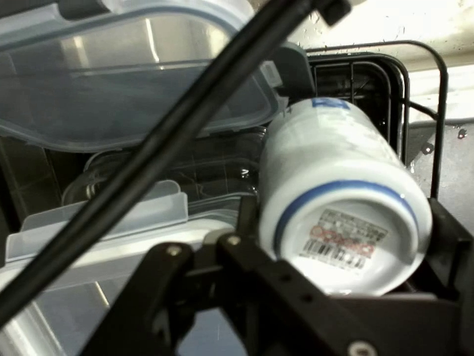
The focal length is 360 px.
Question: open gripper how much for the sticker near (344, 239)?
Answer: 0.027 metres

